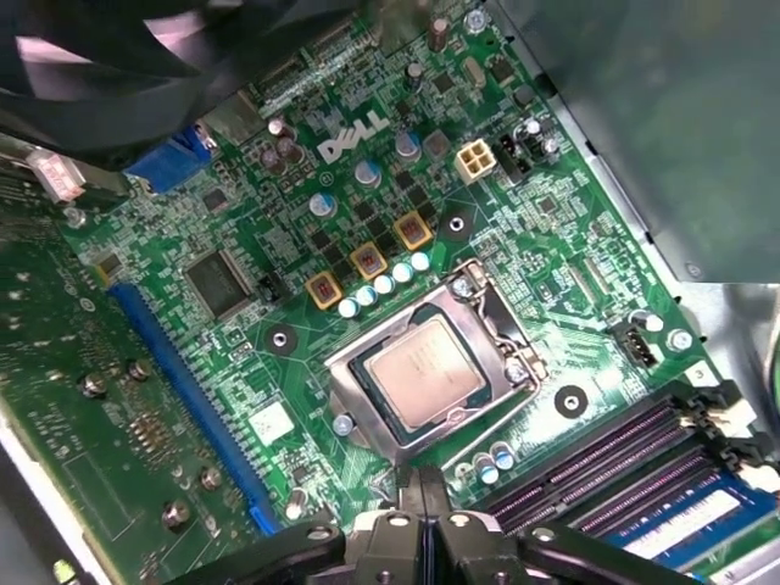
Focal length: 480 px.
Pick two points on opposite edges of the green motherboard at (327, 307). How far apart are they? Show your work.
True span ~ 18.0 cm
Edges: (35, 453), (593, 176)
Span in the image = sqrt((593 - 35)**2 + (453 - 176)**2) = 623 px
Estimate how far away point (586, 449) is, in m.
0.167
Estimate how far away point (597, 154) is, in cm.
17.7
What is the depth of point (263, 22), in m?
0.116
